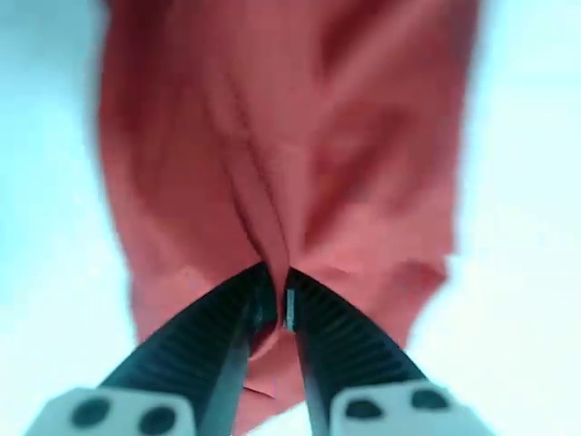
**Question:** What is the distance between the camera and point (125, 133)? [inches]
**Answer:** 6 inches

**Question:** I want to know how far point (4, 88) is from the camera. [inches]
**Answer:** 6 inches

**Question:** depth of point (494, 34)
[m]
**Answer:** 0.17 metres

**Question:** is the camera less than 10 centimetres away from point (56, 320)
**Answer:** no

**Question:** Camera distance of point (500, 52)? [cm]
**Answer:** 17 centimetres

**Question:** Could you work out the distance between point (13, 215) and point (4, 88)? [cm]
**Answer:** 5 centimetres

